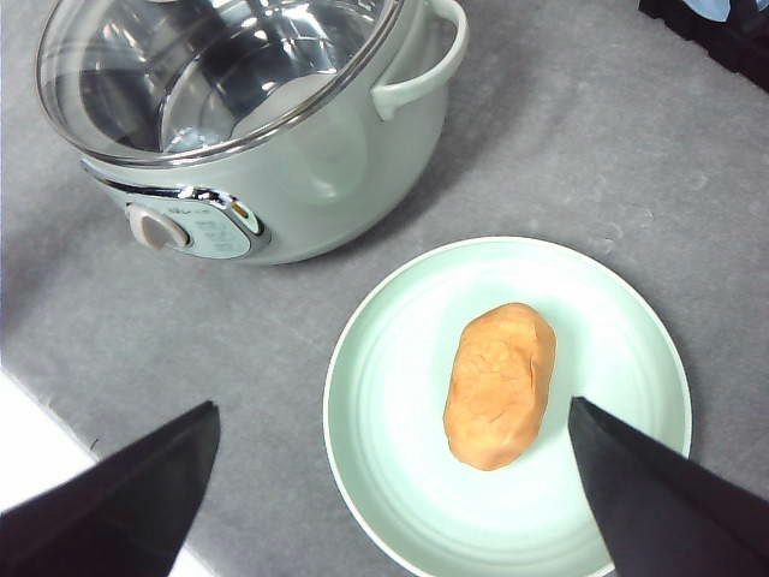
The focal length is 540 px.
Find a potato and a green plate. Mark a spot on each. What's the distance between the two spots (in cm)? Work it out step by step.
Potato: at (506, 354), depth ≈ 27.7 cm
Green plate: at (447, 517), depth ≈ 30.6 cm
Gap in the image plane ≈ 9.9 cm
Depth gap = 30.6 − 27.7 = 2.9 cm
Straight-line distance = √(gap in the image plane² + depth gap²) = √(9.9² + 2.9²) = 10.3 cm
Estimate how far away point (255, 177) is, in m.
0.29
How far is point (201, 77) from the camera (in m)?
0.44
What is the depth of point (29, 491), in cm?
37.7
